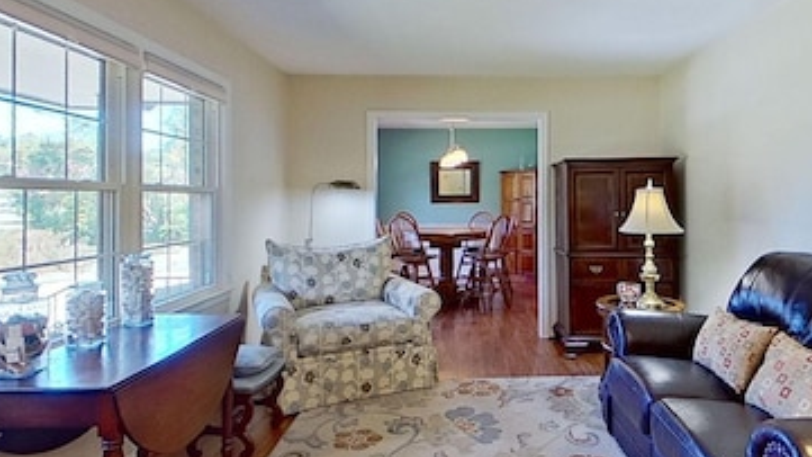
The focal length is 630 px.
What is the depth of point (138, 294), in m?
2.652
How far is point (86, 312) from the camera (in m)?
2.291
